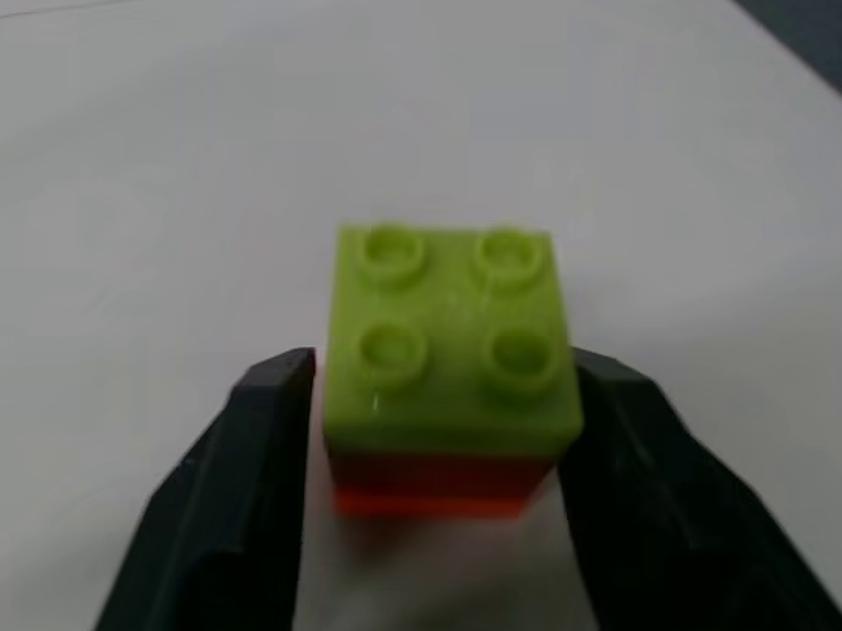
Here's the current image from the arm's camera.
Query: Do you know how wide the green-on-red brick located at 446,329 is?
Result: Roughly 32 mm
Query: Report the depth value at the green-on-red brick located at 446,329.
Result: Roughly 79 mm
